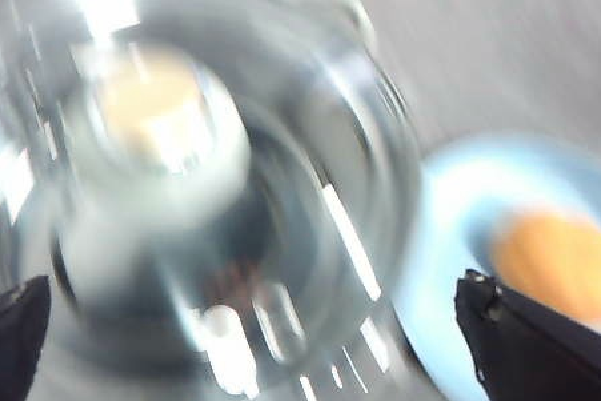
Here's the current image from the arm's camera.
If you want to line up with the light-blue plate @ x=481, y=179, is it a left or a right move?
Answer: right
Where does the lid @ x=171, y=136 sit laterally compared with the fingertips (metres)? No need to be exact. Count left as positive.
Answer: 0.03
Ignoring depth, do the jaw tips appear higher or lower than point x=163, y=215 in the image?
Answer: lower
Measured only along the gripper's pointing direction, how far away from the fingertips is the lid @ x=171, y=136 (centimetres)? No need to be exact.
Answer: 10
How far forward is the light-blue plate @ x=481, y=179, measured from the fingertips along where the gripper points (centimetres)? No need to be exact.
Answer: 28
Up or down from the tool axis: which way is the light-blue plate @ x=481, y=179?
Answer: down
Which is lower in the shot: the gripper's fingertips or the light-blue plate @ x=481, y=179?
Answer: the gripper's fingertips
